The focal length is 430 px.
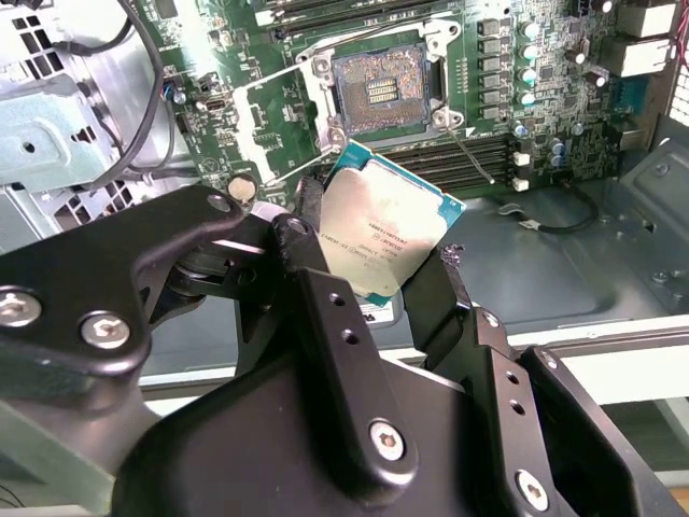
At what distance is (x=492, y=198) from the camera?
0.321 metres

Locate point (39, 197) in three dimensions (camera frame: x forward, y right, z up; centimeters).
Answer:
(24.6, -17.7, 3.4)

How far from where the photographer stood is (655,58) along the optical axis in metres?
0.238

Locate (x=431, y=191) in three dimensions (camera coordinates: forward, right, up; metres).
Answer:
(0.137, 0.028, 0.021)

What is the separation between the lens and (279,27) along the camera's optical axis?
0.839 feet

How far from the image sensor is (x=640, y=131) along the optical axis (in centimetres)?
26.7

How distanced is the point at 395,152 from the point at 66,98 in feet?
0.651

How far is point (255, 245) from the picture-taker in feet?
0.358

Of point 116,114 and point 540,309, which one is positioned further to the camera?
point 116,114

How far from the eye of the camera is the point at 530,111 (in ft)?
0.935

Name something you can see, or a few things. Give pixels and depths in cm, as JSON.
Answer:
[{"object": "chip", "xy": [392, 232], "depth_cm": 14.3}, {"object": "board", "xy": [269, 102], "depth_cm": 28.7}]

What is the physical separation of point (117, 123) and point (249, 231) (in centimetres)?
25.7

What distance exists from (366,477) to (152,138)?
0.321 metres

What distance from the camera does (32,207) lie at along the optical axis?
0.809ft

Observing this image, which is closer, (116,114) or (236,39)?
(236,39)

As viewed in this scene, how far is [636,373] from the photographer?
20.7 cm

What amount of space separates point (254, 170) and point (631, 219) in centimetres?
25.0

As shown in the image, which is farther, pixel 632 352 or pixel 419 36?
pixel 419 36
